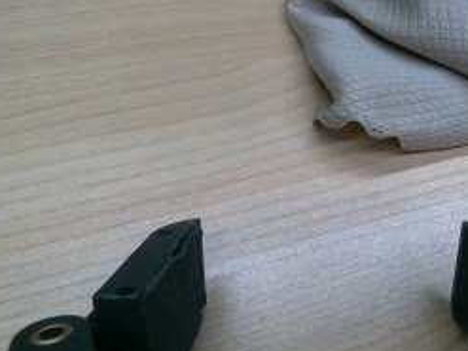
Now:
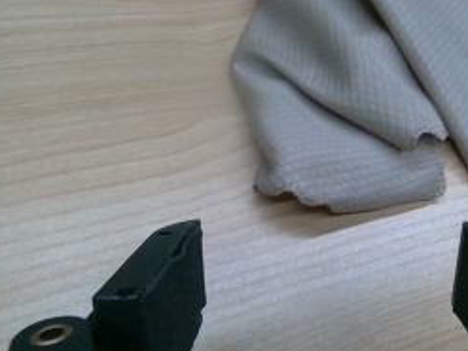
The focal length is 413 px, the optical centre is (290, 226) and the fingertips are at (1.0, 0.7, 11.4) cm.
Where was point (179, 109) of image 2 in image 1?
[231, 50]
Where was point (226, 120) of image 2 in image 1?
[282, 60]
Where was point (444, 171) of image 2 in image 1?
out of view
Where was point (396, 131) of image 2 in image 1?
out of view
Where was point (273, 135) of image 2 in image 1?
[336, 64]
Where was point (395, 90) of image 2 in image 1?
out of view
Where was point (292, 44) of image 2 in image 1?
out of view
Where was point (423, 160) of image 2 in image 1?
out of view
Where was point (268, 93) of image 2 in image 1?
[326, 27]
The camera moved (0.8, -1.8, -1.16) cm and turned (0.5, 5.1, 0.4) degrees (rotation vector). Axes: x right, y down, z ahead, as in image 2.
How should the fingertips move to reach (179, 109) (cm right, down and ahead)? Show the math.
Same point in image 1: (231, 50)
Lens distortion: small
Without the rotation = (231, 50) rotated by (-0.5, -5.1, -0.4) degrees = (192, 52)
Parallax in y = 52 - 109 = -57 px
Pixels from centre = 52 - 226 = -174 px
Depth = (focal length · move down - pixels from centre · move ahead) / parallax = (413 · (-1.8) - (-174) · (-1.16)) / (-57) = (-743.4 - 201.84) / (-57) = -945.24 / (-57) = 16.6 cm
Right of the camera = (x - centre x) · depth / focal length = (179 - 290) · 16.6 / 413 = -4.5 cm
Down from the camera = (y - centre y) · depth / focal length = (109 - 226) · 16.6 / 413 = -4.7 cm
Offset = (right, down, depth) - fingertips = (-4.5, -4.7, 16.6) - (1.0, 0.7, 11.4) = (-5.5, -5.4, 5.2) cm
Between the fingers? no
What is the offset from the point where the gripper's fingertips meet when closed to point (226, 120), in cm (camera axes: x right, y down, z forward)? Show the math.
Same point in image 1: (282, 60)
Lens distortion: small
Without the rotation = (282, 60) rotated by (-0.5, -5.1, -0.4) degrees = (244, 63)
Parallax in y = 63 - 120 = -57 px
Pixels from centre = 63 - 226 = -163 px
Depth = (focal length · move down - pixels from centre · move ahead) / parallax = (413 · (-1.8) - (-163) · (-1.16)) / (-57) = (-743.4 - 189.08) / (-57) = -932.48 / (-57) = 16.4 cm
Right of the camera = (x - centre x) · depth / focal length = (226 - 290) · 16.4 / 413 = -2.5 cm
Down from the camera = (y - centre y) · depth / focal length = (120 - 226) · 16.4 / 413 = -4.2 cm
Offset = (right, down, depth) - fingertips = (-2.5, -4.2, 16.4) - (1.0, 0.7, 11.4) = (-3.5, -4.9, 5.0) cm
Between the fingers? no
